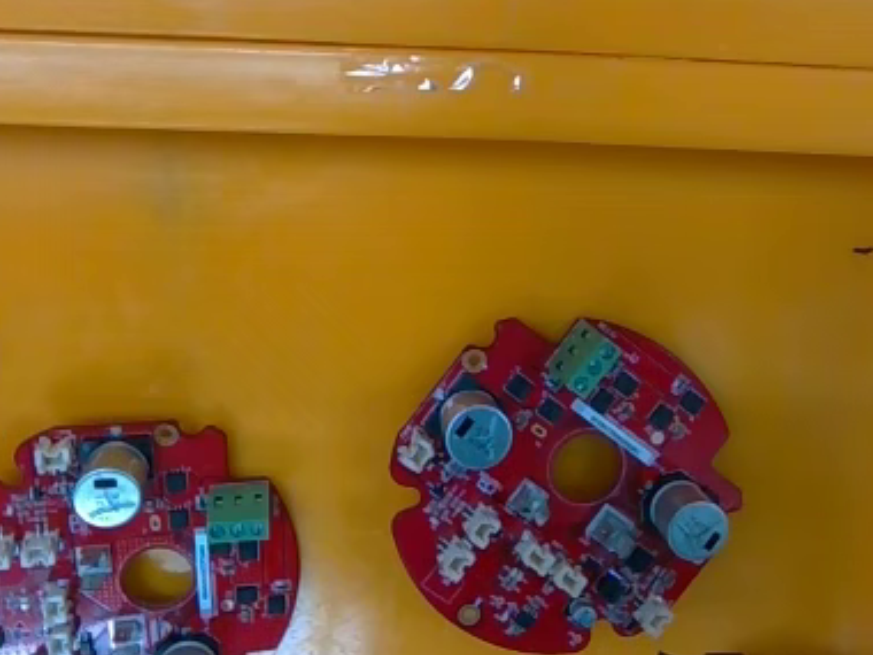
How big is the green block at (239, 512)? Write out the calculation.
Real size ~ 1.6 cm
Edges: (207, 512), (269, 512)
Size in the image = 269 - 207 = 62 px
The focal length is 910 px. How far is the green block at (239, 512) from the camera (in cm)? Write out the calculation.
Distance from the camera = focal length * real size / size in the image = 910 * 1.6 / 62 = 23.5 cm
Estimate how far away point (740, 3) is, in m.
0.15
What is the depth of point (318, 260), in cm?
22.7
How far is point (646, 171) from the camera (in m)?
0.22
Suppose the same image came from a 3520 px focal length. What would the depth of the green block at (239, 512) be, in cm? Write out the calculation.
Distance from the camera = focal length * real size / size in the image = 3520 * 1.6 / 62 = 90.8 cm
